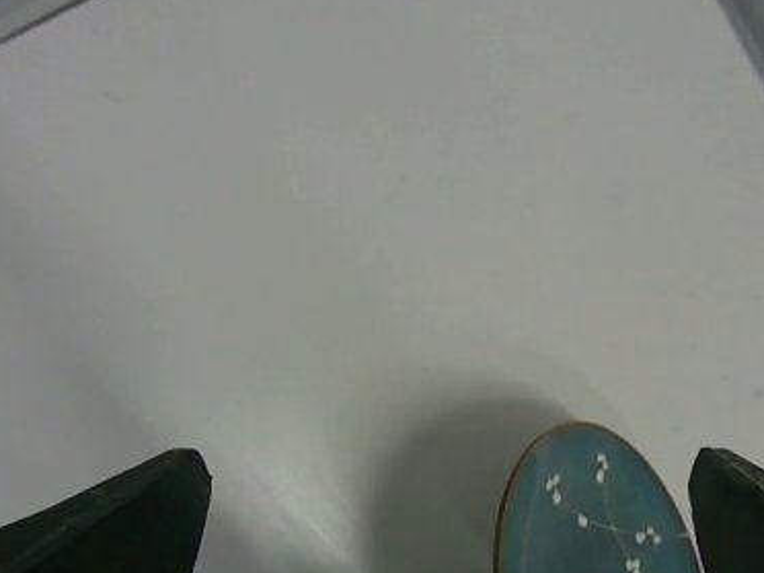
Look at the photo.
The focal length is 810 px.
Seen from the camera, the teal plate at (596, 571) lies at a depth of 47.9cm.
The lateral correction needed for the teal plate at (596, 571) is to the right.
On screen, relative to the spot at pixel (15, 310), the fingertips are lower.
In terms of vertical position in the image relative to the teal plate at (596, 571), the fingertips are further up.
